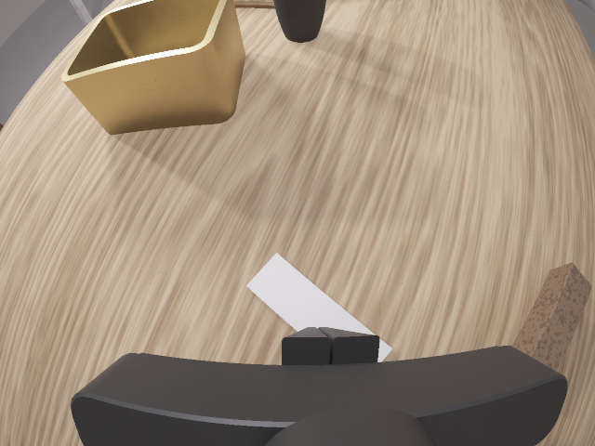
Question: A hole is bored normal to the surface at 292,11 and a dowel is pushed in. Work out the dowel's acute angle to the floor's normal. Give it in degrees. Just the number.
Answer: 86

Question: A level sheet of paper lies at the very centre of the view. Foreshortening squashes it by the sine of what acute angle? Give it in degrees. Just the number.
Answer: 71

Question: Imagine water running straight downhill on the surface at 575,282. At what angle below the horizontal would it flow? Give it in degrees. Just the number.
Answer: 0

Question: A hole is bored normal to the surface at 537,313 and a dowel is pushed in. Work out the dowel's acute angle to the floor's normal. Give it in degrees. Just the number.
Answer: 90

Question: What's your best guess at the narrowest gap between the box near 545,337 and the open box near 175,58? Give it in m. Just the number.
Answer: 0.258

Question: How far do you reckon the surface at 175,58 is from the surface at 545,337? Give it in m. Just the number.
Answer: 0.278

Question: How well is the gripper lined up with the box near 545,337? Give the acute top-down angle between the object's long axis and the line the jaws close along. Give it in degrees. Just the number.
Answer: 47

